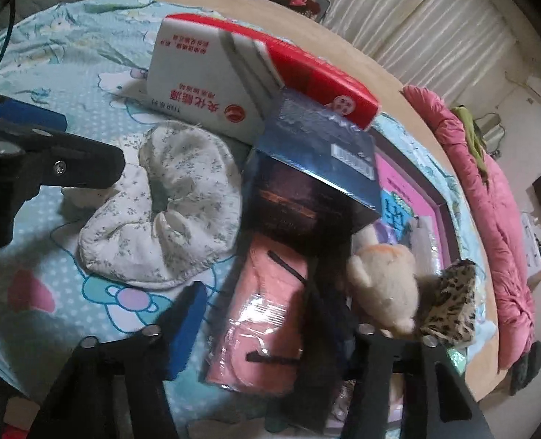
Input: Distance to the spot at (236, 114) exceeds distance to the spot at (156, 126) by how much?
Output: 4.5cm.
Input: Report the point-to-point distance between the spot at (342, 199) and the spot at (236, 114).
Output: 10.5cm.
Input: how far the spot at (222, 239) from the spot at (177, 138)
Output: 6.0cm.
